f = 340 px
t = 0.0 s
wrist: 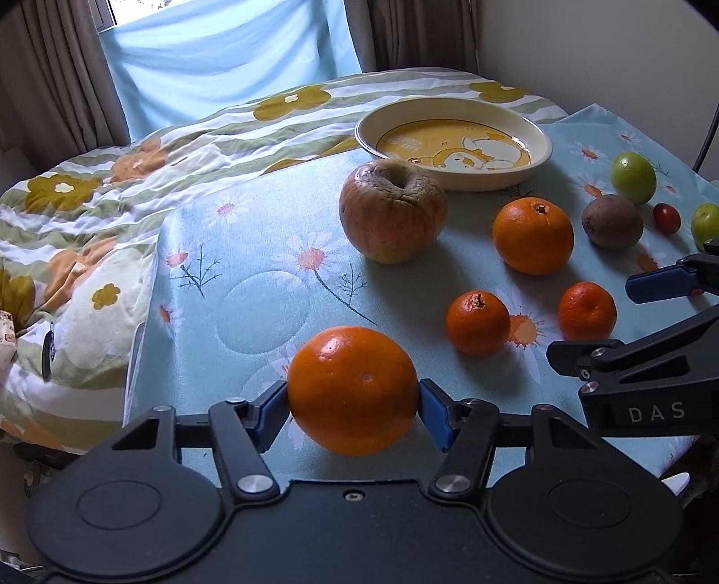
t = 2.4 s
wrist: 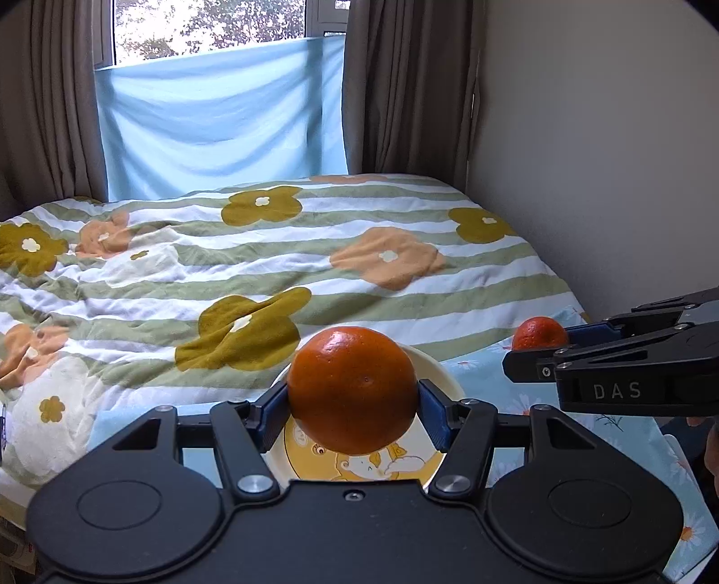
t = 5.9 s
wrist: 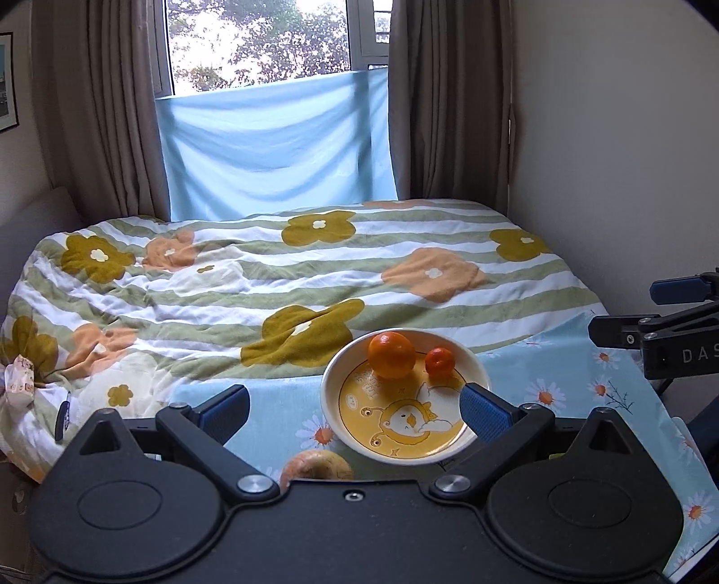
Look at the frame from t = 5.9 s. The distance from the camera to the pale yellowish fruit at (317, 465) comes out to 27.7 centimeters.
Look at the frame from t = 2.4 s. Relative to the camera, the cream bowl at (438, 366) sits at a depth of 34.1 centimeters.
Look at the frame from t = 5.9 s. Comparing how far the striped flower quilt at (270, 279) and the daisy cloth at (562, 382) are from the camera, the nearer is the daisy cloth.
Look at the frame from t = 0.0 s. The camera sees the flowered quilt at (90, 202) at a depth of 77.2 centimeters.
